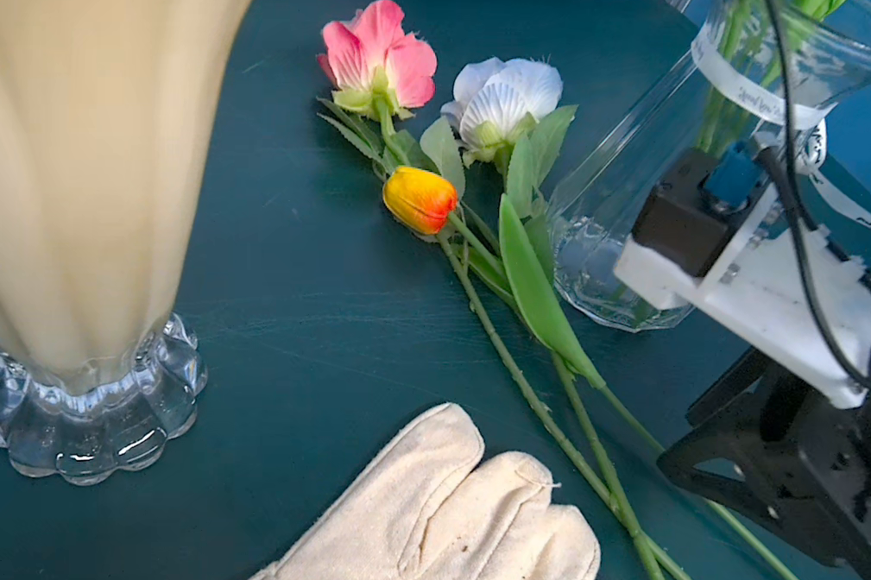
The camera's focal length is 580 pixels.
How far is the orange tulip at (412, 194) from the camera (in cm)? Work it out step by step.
Actual size ≈ 4.1 cm
Opposite edges: (388, 179), (448, 217)
Apparent size = √((448 - 388)² + (217 - 179)²) = 71 px
Depth = focal length · actual size / apparent size = 580 · 4.1 / 71 = 33.5 cm
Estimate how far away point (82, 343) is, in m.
0.176
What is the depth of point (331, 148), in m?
0.375
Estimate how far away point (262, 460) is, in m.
0.252
